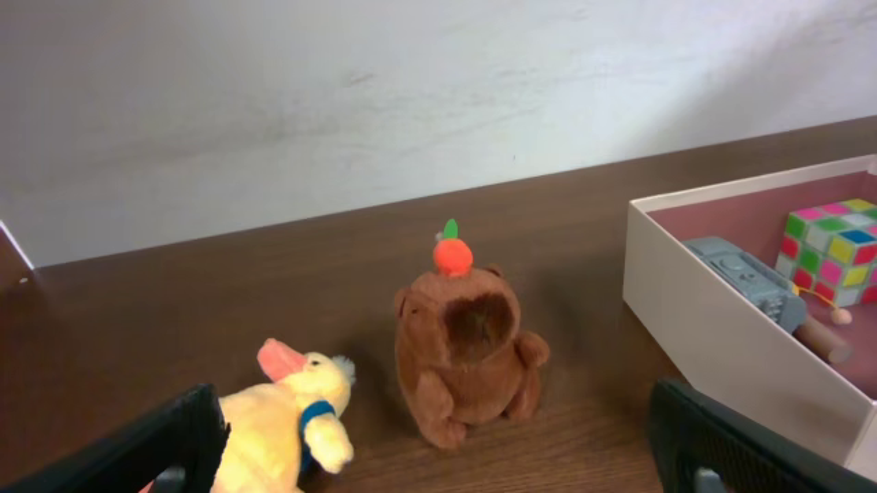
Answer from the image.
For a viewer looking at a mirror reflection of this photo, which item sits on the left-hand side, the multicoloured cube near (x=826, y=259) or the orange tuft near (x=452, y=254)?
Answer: the multicoloured cube
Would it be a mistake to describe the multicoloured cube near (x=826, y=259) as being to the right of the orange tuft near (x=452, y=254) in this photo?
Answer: no
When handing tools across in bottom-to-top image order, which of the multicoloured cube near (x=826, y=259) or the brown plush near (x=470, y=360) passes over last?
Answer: the multicoloured cube
